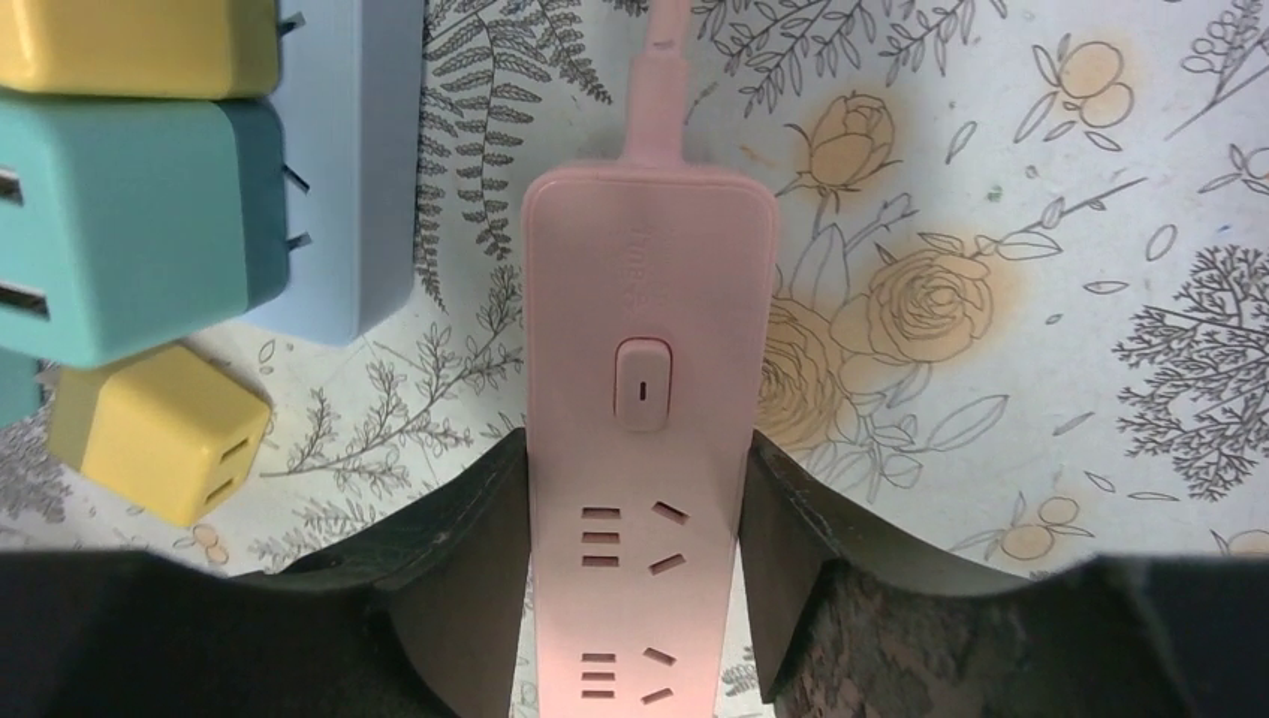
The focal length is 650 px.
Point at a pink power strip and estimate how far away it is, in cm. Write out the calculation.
Location: (650, 228)
Opposite edges: (528, 358), (760, 358)
Size in pixels = 760 - 528 = 232 px
True size ≈ 4.2 cm
Depth = focal length · true size / size in pixels = 650 · 4.2 / 232 = 11.8 cm
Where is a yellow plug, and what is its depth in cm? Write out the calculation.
Location: (156, 425)
Opposite edges: (116, 491), (191, 354)
Size in pixels = √((191 - 116)² + (491 - 354)²) = 156 px
True size ≈ 4.4 cm
Depth = focal length · true size / size in pixels = 650 · 4.4 / 156 = 18.3 cm
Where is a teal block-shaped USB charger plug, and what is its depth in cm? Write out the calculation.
Location: (142, 186)
Opposite edges: (144, 100), (144, 349)
Size in pixels = 349 - 100 = 249 px
True size ≈ 4.1 cm
Depth = focal length · true size / size in pixels = 650 · 4.1 / 249 = 10.7 cm
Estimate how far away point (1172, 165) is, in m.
0.12
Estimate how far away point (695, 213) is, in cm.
10.6
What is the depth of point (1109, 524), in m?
0.15
